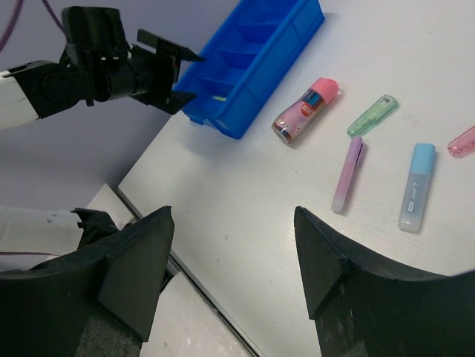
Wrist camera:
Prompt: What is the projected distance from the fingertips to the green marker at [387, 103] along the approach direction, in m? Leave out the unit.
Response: 0.286

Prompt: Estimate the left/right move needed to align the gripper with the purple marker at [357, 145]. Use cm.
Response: right: 17.0

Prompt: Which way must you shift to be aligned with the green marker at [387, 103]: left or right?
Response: right

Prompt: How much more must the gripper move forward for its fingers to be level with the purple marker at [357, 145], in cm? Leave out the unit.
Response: 22.8

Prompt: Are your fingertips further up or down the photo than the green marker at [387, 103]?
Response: down

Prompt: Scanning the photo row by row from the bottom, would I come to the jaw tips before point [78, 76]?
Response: yes

